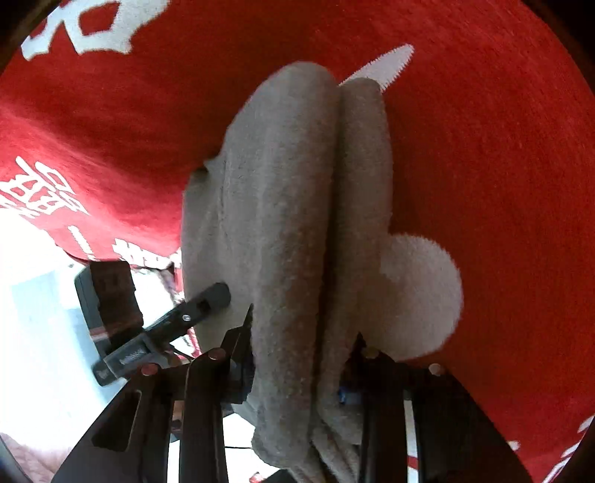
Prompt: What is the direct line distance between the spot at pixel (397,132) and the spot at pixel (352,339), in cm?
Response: Around 9.0 cm, point to point.

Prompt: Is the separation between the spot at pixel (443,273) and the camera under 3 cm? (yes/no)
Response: No.

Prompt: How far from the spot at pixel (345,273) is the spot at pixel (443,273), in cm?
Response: Approximately 4.0 cm.

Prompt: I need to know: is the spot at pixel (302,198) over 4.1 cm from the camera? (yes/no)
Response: Yes.

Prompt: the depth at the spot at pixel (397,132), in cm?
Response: Close to 8.0 cm.

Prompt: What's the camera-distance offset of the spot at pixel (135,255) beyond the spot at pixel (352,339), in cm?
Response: Just about 60.2 cm.

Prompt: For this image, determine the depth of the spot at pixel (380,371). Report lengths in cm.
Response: Depth: 7.2 cm.

